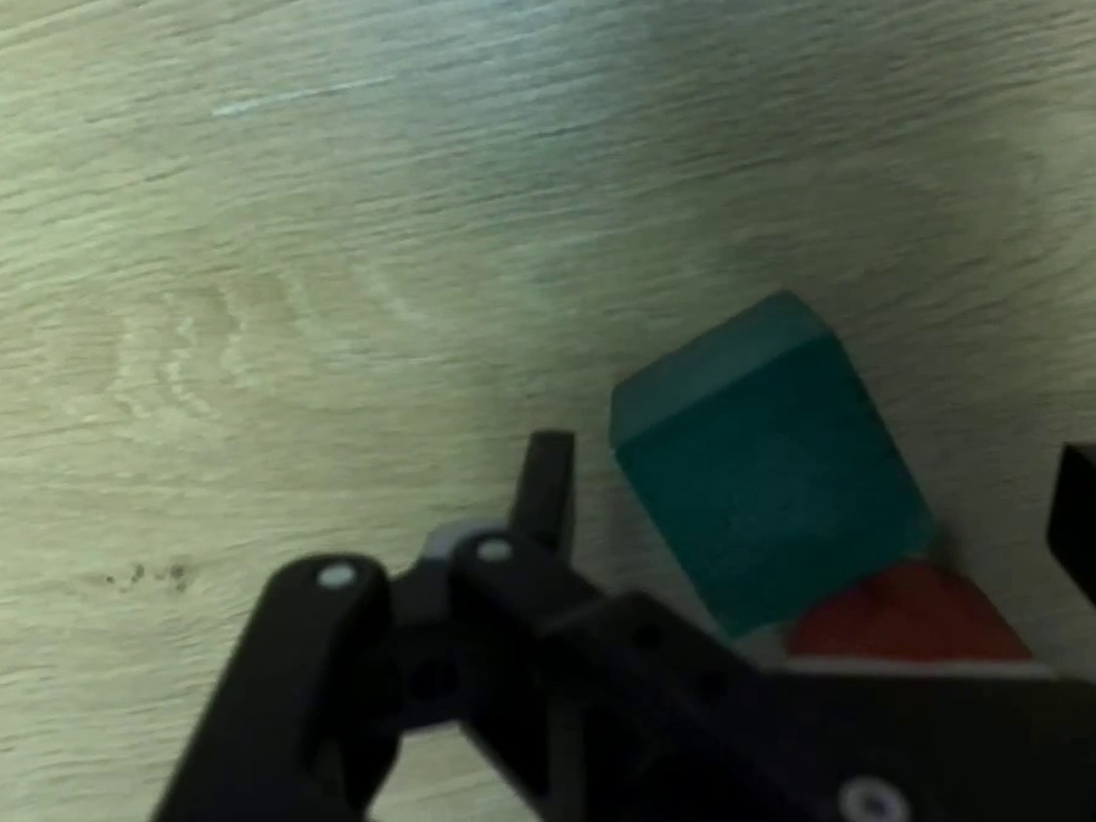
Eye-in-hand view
Query: How wide should I open the fingers to get around the green block at [765, 471] (inches)? Round it. Spell it out.
Result: two inches
Query: Find the distance between the green block at [765, 471] and the camera. In inches, please. Round it. Spell it out.
Result: seven inches
